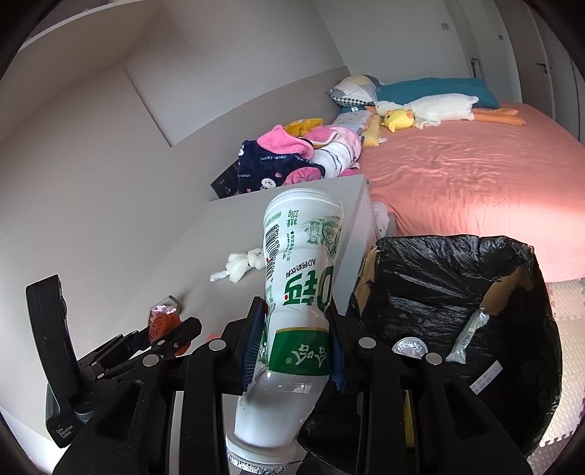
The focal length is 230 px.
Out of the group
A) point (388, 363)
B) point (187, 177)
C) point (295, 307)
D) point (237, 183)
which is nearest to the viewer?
point (388, 363)

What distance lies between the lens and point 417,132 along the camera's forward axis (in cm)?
105.1

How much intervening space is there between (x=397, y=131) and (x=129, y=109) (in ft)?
4.438

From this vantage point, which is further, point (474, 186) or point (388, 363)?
point (474, 186)

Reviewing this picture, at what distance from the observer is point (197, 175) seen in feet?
2.086

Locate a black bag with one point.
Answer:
(457, 292)

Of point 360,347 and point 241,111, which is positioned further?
point 241,111

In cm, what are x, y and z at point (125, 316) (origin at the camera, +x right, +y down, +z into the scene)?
(-40.7, 17.2, 41.3)

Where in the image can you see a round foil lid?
(410, 347)

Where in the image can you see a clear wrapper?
(470, 336)

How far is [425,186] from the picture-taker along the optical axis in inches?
28.27

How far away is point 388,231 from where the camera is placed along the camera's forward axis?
0.711 meters

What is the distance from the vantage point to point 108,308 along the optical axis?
0.405m

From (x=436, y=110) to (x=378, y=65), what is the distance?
1.515 metres

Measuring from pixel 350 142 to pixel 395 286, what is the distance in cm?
71.4

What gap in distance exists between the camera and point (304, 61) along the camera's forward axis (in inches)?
46.70

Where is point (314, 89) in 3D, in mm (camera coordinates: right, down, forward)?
(155, -1103, 1296)

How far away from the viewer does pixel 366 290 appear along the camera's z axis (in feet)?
1.226

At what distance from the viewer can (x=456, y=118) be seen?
38.22 inches

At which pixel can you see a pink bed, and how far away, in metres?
[457, 175], 0.686 metres

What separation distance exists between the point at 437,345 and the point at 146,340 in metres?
0.504
